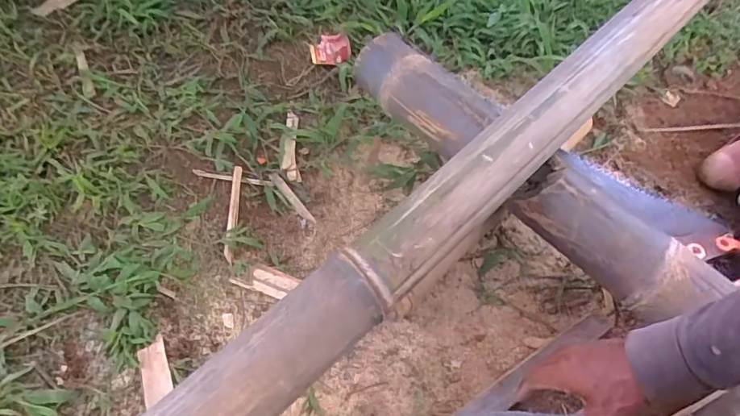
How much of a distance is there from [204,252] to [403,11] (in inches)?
25.66

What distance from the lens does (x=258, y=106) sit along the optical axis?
2.882 feet

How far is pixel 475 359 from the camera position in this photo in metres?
0.644

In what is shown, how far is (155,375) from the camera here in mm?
604

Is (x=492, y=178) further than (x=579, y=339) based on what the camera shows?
No

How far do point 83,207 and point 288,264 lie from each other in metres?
0.316

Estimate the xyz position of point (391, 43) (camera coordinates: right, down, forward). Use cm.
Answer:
(3.2, -24.6, 75.3)

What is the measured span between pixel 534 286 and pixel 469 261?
95 millimetres

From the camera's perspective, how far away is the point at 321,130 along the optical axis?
0.854 meters

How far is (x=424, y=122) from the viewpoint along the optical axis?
2.321 ft

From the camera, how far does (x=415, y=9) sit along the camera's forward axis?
1044 millimetres

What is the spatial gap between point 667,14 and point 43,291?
945 millimetres

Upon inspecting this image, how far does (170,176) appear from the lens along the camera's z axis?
0.783 m

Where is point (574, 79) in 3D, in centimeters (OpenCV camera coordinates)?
(25.6, -16.1, 63.0)

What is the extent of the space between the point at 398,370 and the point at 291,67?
587 millimetres

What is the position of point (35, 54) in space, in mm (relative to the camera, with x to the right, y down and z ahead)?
(-615, -282, 924)

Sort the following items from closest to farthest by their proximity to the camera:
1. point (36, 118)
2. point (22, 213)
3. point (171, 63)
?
point (22, 213)
point (36, 118)
point (171, 63)

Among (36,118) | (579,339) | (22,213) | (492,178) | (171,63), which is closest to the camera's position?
(492,178)

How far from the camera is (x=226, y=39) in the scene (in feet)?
3.163

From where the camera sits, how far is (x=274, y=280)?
0.695 meters

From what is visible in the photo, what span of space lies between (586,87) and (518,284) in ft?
0.905

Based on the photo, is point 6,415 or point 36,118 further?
point 36,118
